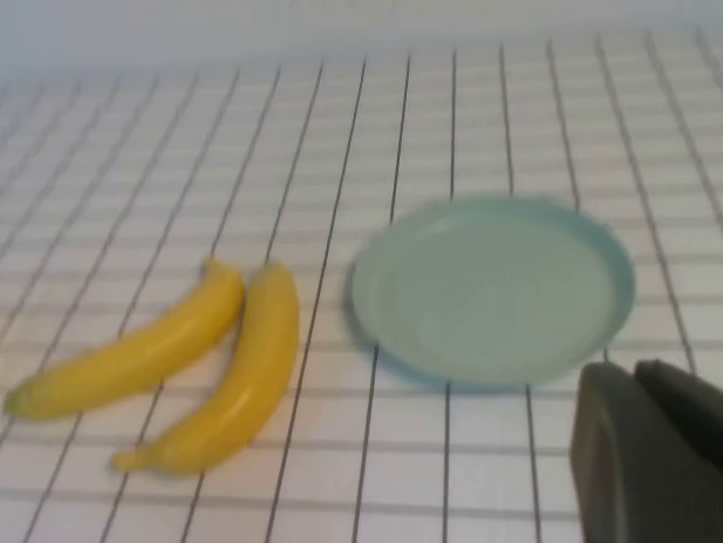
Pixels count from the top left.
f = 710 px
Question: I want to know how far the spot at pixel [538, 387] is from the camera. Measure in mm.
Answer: 434 mm

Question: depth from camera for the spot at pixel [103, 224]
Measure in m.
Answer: 0.635 m

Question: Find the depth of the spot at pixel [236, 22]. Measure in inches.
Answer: 30.7 in

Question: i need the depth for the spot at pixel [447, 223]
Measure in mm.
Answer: 547 mm

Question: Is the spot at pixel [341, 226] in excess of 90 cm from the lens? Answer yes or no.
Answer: No

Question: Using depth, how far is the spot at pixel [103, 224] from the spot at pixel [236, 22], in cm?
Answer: 28.4 cm

